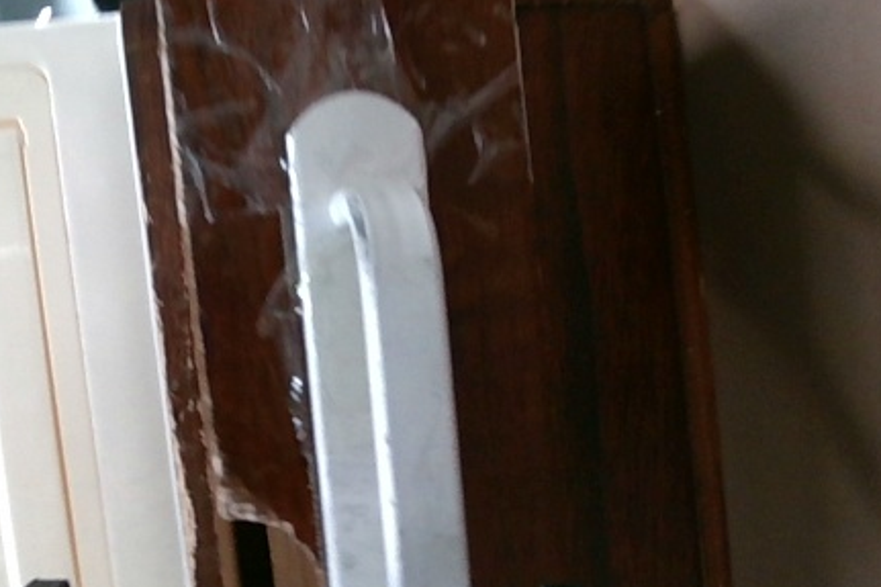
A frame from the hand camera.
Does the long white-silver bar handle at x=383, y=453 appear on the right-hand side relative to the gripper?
Yep.
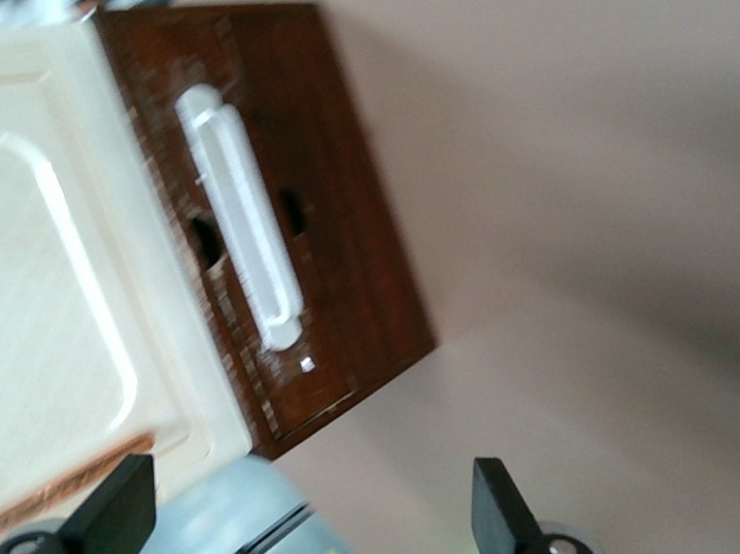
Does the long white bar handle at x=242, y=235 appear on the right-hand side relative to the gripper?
Nope.
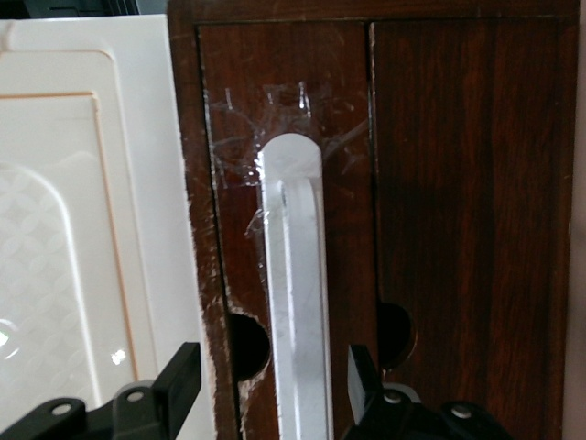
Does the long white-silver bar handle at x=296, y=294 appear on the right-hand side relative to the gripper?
Yep.
